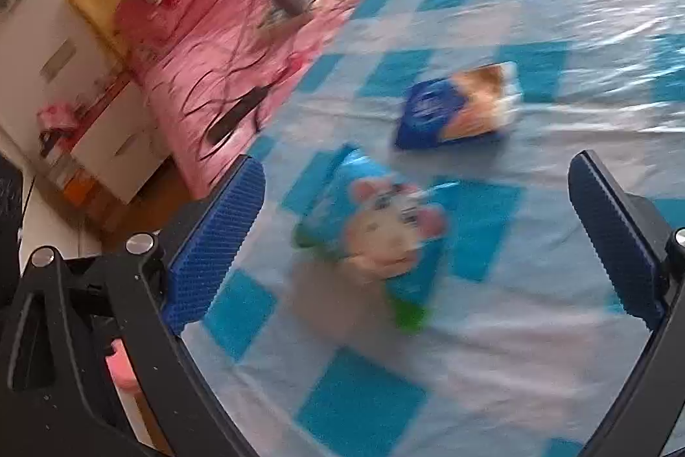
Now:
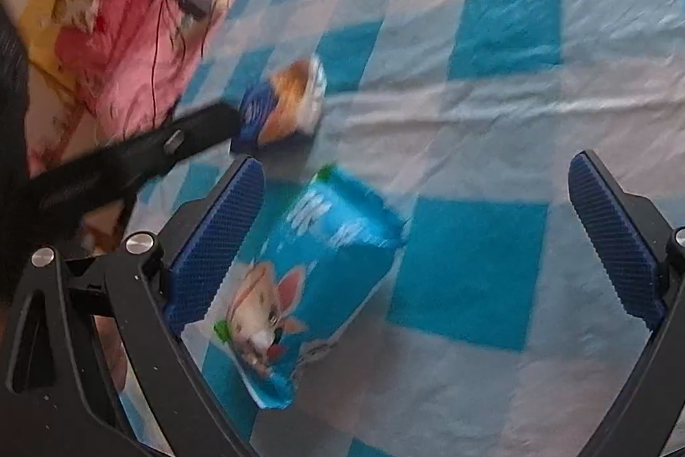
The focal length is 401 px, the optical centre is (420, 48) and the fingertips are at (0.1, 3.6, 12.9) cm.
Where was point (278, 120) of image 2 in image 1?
[472, 118]
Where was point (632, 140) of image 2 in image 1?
out of view
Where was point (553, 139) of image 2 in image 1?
out of view
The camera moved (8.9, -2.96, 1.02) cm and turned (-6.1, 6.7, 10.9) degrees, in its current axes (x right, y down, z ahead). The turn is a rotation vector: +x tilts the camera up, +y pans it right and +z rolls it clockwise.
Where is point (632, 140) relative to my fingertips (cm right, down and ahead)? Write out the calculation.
In image 1: out of view, so can't triangulate
Depth ≈ 12.6 cm
Right of the camera ≈ 7.6 cm
Down from the camera ≈ 3.3 cm
From the fingertips = (right, down, depth) - fingertips = (7.6, 3.3, 12.6) - (0.1, 3.6, 12.9) = (7.5, -0.3, -0.3) cm
Between the fingers? no
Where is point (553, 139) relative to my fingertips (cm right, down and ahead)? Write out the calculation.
In image 1: out of view, so can't triangulate
Depth ≈ 14.4 cm
Right of the camera ≈ 5.0 cm
Down from the camera ≈ 3.4 cm
From the fingertips = (right, down, depth) - fingertips = (5.0, 3.4, 14.4) - (0.1, 3.6, 12.9) = (4.9, -0.2, 1.5) cm
Between the fingers? maybe
